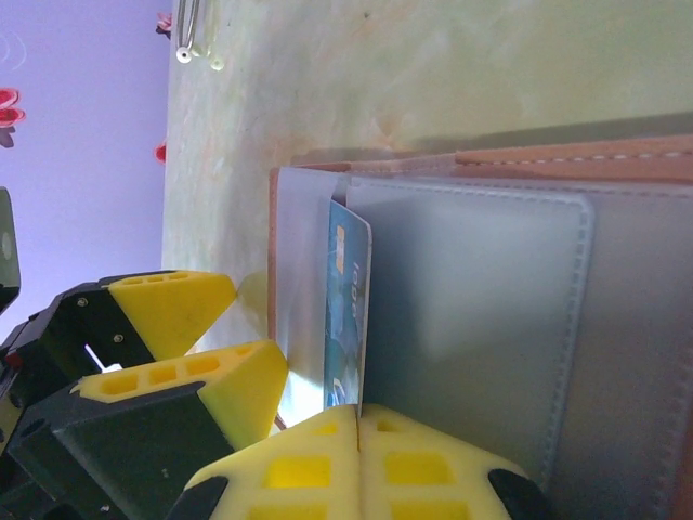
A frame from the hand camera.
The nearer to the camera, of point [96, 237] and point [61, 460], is point [61, 460].
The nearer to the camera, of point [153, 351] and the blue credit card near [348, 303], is the blue credit card near [348, 303].
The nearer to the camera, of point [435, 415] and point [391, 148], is point [435, 415].
